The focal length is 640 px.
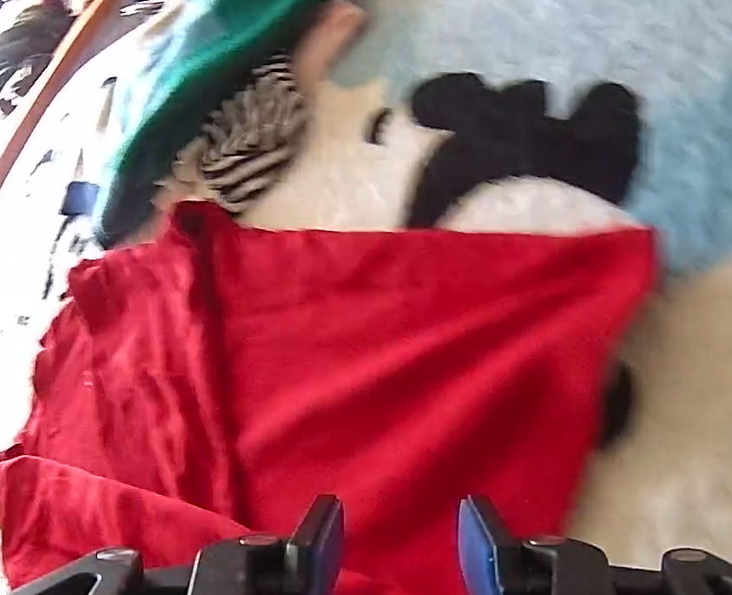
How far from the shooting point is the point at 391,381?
10.24 inches

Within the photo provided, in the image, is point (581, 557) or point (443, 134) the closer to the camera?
point (581, 557)

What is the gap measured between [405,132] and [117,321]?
249mm

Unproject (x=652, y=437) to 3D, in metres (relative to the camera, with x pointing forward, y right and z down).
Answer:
(0.188, 0.092, 0.043)

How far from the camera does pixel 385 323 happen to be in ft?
0.926

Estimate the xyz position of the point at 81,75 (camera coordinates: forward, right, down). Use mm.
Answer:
(1141, -565, -451)

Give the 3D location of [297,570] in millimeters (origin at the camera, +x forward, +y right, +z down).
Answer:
(90, -11, 41)

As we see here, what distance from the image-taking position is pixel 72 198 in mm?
656

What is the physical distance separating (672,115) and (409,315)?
143mm

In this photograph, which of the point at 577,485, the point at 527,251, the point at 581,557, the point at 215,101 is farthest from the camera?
the point at 215,101

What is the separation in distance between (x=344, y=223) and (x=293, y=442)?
11.9 cm

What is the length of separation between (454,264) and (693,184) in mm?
105

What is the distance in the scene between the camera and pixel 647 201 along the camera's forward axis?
23.0 centimetres

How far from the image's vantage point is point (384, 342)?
0.915 ft

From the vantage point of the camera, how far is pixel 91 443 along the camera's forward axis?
397mm

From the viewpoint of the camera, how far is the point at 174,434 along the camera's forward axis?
1.093 feet

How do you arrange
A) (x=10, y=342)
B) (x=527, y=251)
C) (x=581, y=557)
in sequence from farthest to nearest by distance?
(x=10, y=342) > (x=527, y=251) > (x=581, y=557)

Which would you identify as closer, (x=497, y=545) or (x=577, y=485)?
(x=497, y=545)

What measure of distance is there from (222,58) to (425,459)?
350mm

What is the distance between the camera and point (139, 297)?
0.432 meters

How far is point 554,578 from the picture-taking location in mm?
79

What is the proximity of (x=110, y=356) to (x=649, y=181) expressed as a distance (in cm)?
36.2

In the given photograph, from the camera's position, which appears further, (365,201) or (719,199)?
(365,201)
